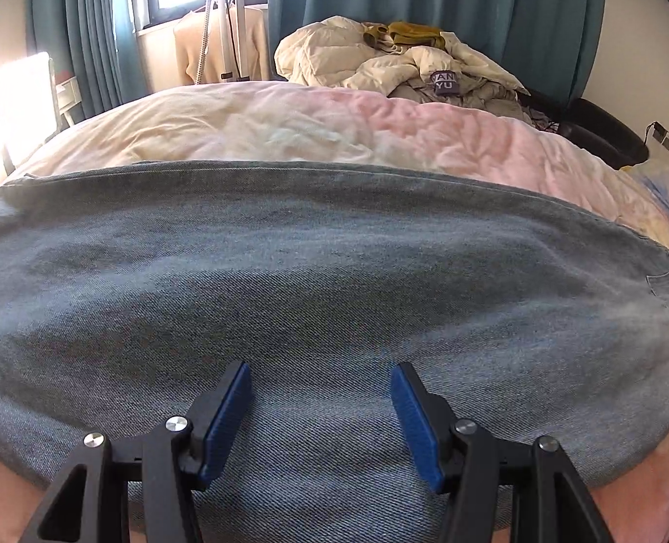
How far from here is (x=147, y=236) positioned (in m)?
0.16

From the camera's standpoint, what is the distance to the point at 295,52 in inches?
30.08

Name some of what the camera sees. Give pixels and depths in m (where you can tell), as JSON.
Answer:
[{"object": "jeans", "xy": [319, 299], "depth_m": 0.138}, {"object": "teal curtains", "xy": [466, 1]}]

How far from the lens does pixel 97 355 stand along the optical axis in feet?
0.33

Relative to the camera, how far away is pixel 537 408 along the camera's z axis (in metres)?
0.11

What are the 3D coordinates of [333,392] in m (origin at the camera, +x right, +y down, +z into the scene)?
(0.000, 0.049, 0.114)

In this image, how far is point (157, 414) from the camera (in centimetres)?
9.5

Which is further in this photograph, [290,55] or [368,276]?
[290,55]

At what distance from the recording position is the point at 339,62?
2.490 ft

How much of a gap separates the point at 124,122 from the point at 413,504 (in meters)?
0.45

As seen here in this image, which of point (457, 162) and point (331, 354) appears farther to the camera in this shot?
point (457, 162)

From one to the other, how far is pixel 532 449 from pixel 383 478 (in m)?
0.05

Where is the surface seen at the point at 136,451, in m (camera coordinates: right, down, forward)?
(-0.055, 0.049, 0.058)

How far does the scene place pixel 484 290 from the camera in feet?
0.51

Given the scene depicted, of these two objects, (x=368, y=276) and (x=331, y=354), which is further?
(x=368, y=276)

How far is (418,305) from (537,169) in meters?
0.33

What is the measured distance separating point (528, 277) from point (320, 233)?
137 millimetres

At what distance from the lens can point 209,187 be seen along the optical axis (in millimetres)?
194
